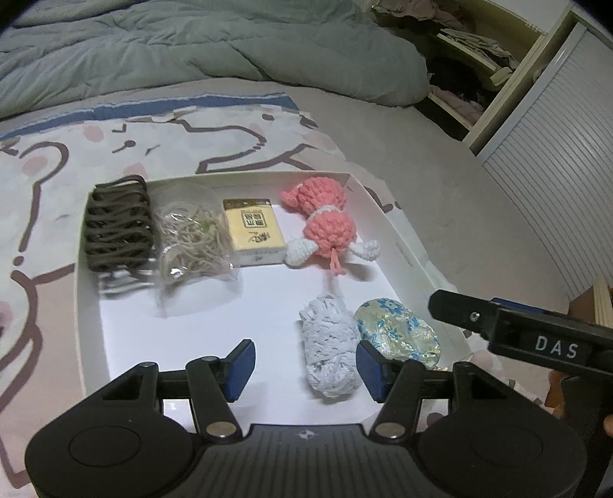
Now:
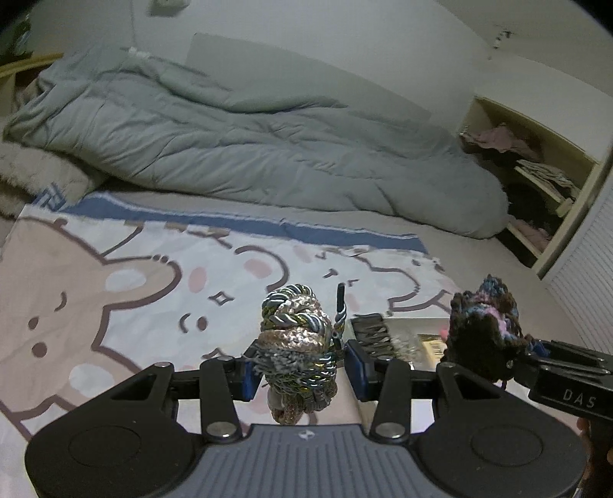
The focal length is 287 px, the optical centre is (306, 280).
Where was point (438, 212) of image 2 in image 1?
[326, 73]
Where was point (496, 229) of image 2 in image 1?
[413, 96]
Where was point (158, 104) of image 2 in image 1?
out of view
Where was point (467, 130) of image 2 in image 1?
[379, 3]
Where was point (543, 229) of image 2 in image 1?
[476, 102]
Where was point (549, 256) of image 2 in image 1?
[483, 129]
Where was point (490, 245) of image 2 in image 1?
[407, 114]
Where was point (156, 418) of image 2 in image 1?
on the gripper
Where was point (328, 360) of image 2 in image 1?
moved
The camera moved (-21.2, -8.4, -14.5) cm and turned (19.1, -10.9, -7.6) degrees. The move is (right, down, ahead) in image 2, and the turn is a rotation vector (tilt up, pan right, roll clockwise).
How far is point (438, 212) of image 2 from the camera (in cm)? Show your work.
Match in image 1: (326, 73)
Lens distortion: too large to triangulate
Estimated depth ≈ 91.8 cm
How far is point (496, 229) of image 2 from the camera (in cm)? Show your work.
Match in image 1: (413, 96)
Lens distortion: too large to triangulate
Estimated depth ≈ 105.6 cm
